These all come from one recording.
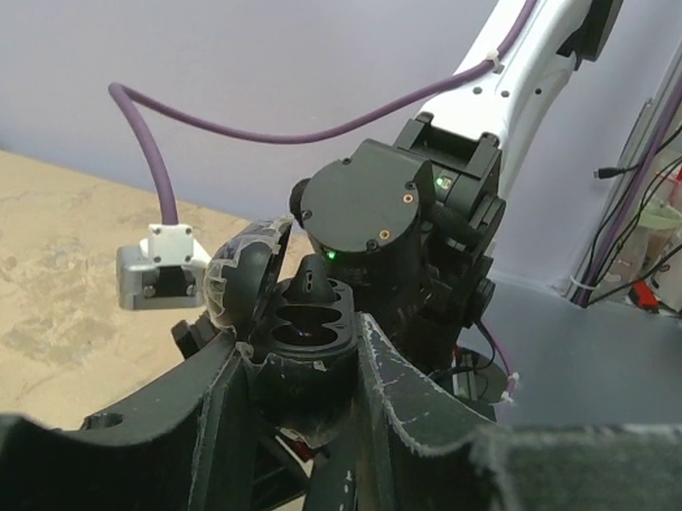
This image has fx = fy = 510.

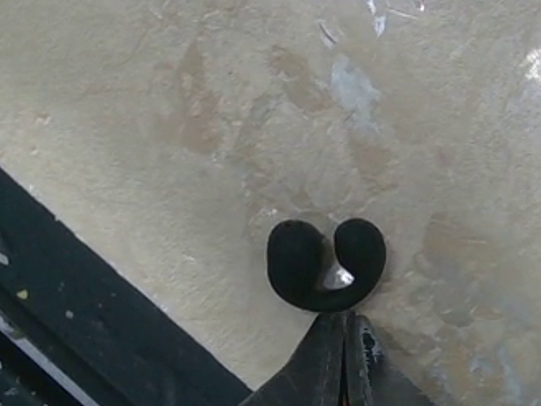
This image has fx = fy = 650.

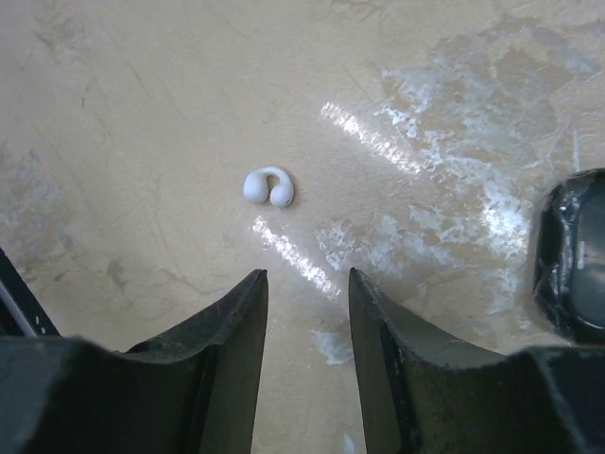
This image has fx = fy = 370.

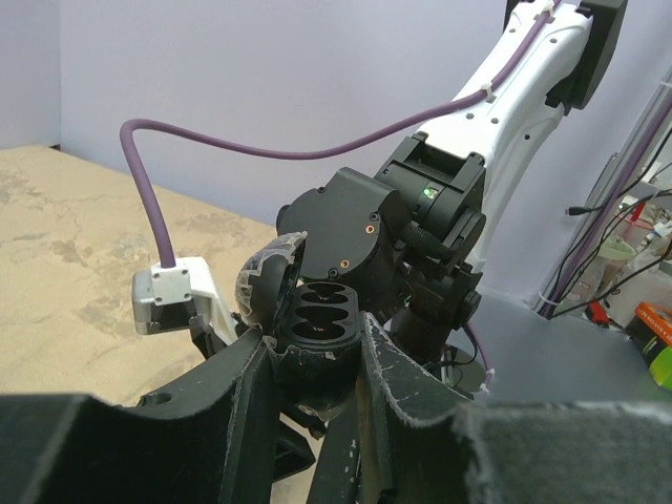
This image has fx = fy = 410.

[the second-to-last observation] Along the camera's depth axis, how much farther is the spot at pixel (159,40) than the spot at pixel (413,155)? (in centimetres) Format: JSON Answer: {"answer_cm": 7.3}
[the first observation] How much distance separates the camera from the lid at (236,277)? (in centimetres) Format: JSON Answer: {"answer_cm": 11.0}
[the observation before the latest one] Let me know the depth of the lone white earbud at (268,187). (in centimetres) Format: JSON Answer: {"answer_cm": 21.2}
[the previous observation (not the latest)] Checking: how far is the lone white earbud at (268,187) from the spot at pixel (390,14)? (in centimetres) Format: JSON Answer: {"answer_cm": 11.1}
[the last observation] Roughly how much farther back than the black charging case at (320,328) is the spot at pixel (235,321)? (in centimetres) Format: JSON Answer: {"answer_cm": 14.7}
